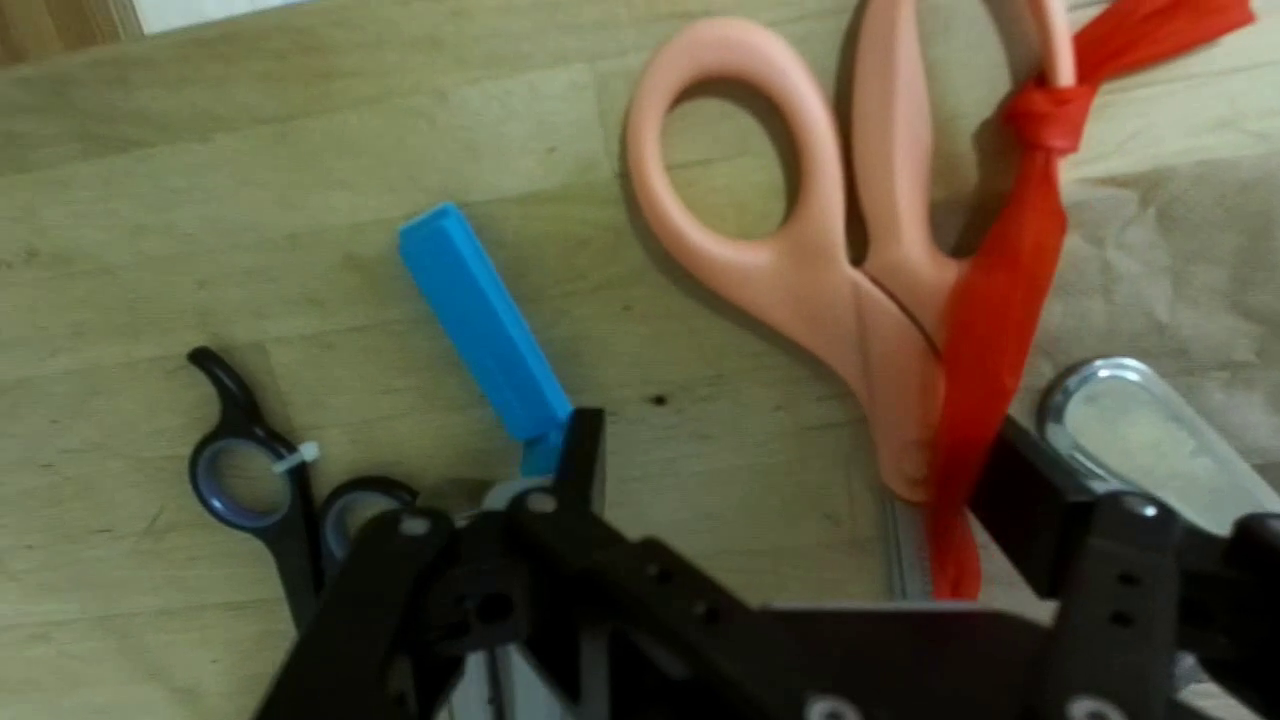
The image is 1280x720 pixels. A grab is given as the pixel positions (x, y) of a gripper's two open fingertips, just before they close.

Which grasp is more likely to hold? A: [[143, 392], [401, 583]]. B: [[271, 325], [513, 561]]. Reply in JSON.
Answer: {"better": "A", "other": "slips"}

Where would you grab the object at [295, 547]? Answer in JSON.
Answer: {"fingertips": [[189, 414], [366, 558]]}

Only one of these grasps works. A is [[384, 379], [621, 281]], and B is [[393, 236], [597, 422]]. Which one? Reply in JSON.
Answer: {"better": "A", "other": "slips"}

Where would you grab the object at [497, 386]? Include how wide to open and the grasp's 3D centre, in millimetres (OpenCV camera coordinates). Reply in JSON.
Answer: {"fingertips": [[426, 363], [567, 291]], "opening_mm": 38, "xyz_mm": [-34, -8, 165]}

